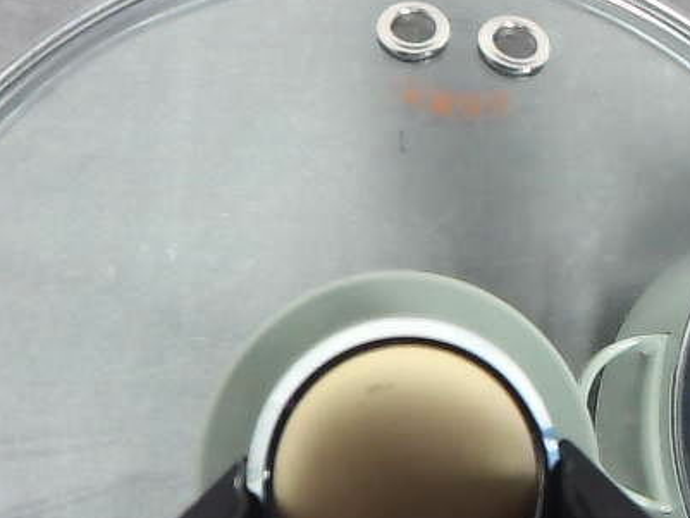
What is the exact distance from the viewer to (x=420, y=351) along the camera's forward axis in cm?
11.2

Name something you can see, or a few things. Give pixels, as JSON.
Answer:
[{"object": "glass lid", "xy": [191, 214]}]

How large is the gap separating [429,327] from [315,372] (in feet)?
0.058

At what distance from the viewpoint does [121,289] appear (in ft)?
1.584

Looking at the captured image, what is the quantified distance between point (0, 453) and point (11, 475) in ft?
0.046

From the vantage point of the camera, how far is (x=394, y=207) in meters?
0.485

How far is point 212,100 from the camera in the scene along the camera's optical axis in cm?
50.8

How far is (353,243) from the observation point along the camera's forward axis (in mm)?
478

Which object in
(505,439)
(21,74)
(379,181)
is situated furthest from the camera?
(379,181)

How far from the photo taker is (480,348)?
0.369 feet

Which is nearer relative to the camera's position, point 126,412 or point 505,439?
point 505,439

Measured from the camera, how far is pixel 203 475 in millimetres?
134

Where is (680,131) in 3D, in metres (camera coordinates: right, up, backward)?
(0.210, 0.080, -0.475)

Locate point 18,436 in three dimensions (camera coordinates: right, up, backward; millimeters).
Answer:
(-184, -101, -463)

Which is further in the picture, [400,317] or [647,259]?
[647,259]

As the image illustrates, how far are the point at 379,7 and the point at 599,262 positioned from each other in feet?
0.675

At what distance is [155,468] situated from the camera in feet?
1.492
